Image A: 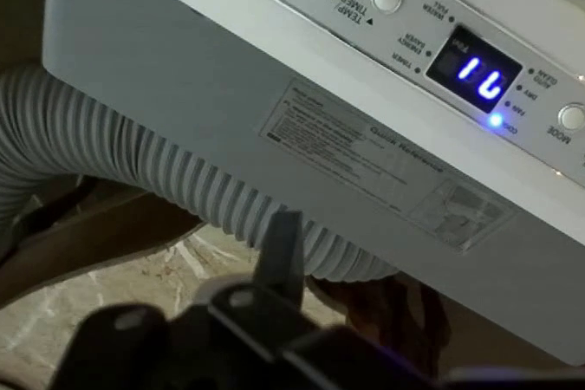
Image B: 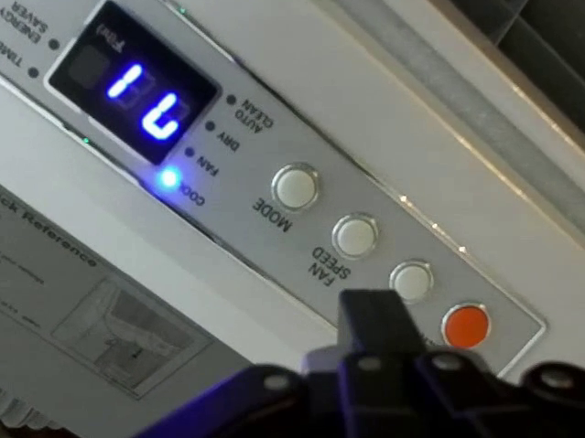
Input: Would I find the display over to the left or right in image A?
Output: Right.
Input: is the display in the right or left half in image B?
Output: Left.
